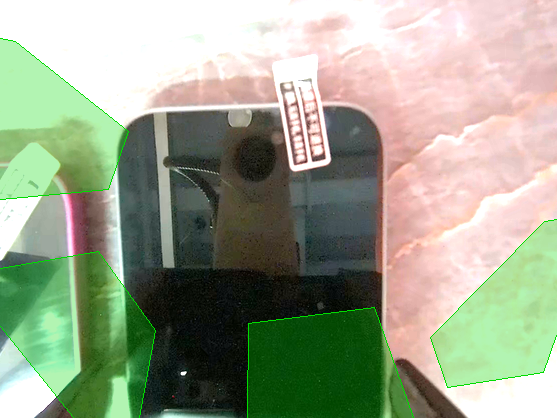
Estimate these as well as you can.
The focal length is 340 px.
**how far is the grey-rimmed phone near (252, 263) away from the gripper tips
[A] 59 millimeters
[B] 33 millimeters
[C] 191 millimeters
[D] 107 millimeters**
[B] 33 millimeters

